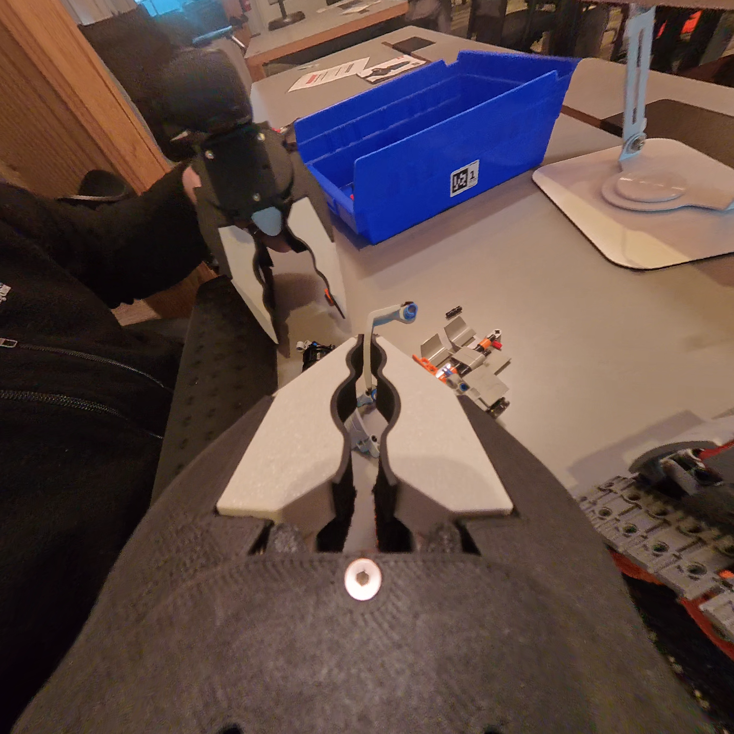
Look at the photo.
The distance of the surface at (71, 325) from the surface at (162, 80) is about 21.1cm.
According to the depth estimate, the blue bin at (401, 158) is 32.3cm from the camera.
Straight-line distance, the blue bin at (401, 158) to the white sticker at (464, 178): 10.3cm.
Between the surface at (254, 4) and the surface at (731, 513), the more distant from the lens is the surface at (254, 4).
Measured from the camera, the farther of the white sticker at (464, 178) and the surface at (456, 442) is the white sticker at (464, 178).
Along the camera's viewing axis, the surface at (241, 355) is 29.7cm out.
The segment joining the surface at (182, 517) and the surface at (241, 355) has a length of 25.3cm.
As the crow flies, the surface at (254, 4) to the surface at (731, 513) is 648.3cm.
